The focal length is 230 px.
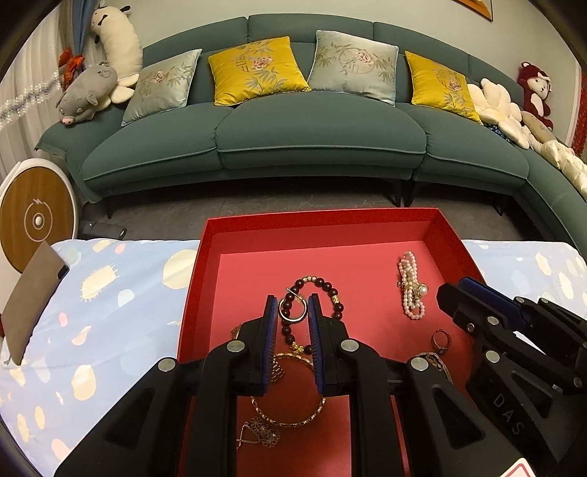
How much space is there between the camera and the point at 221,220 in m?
0.20

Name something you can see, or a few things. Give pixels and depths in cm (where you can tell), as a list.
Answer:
- gold chain [289,414]
- gold hoop earring [292,312]
- ring [440,339]
- pearl bracelet [410,289]
- red tray [206,264]: 18.4 cm
- dark bead bracelet [330,289]

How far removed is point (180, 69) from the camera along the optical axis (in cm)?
74.5

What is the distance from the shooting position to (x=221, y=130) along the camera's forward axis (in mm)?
633

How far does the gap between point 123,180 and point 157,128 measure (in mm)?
240

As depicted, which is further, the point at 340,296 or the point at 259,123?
the point at 259,123

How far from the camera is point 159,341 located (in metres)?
0.17

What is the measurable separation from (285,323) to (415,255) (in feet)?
0.52

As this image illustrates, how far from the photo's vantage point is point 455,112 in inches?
29.70

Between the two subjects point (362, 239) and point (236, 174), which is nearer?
point (362, 239)

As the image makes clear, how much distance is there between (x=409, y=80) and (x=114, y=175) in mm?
1436

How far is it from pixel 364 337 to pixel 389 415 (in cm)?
13.5

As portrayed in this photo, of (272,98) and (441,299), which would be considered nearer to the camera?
(441,299)

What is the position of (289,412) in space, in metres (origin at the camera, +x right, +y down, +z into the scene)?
(-0.004, 0.118, 0.131)

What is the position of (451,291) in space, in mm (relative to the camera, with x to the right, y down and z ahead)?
(92, 26, 110)

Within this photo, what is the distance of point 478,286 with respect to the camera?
0.357 ft

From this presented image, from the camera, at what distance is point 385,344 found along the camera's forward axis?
165 mm

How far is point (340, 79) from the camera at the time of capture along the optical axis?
80.0cm
